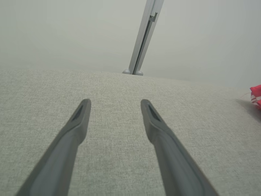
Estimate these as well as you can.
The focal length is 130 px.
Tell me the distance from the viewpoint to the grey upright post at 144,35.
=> 59.6 centimetres
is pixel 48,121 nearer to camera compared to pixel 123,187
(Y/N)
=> N
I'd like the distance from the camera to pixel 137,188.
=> 13.5 centimetres
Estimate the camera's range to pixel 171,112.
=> 24.7 centimetres
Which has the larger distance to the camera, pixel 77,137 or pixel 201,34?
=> pixel 201,34
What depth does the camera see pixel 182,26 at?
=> 58.8 centimetres
